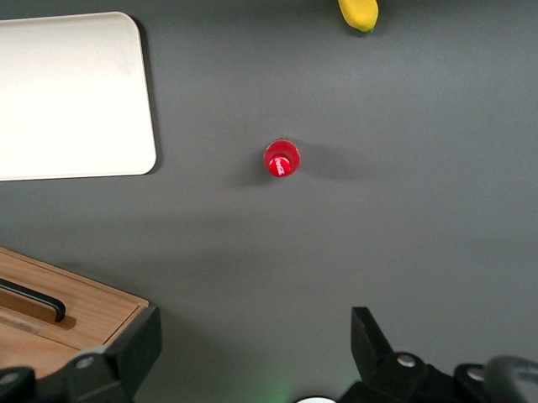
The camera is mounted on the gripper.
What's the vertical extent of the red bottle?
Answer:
about 15.5 centimeters
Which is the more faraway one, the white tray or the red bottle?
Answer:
the white tray
